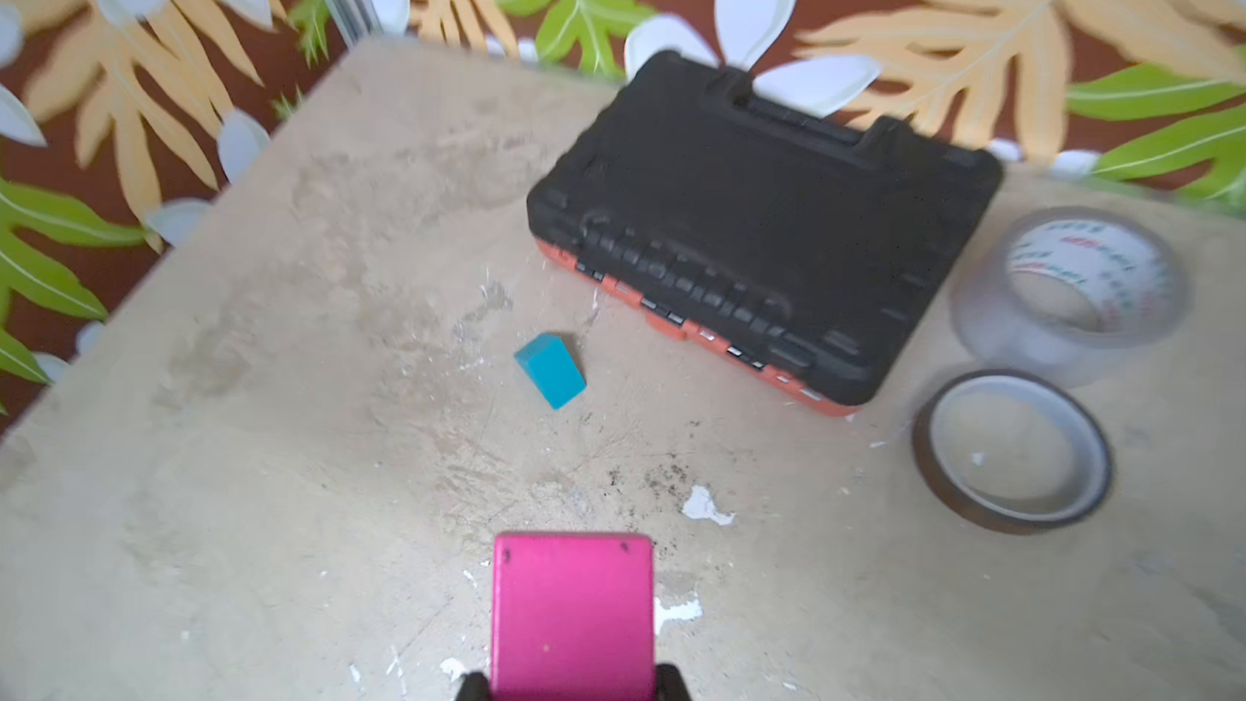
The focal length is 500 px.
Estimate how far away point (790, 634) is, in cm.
28.1
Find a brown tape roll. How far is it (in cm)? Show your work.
Location: (1048, 510)
Endpoints: (956, 511), (1070, 397)
Apparent size = √((1070 − 956)² + (511 − 397)²) = 161 px
Physical size ≈ 9.3 cm
Distance from the camera = focal length × physical size ÷ apparent size = 500 × 9.3 ÷ 161 = 28.9 cm
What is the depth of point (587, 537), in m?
0.091
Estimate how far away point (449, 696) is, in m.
0.300
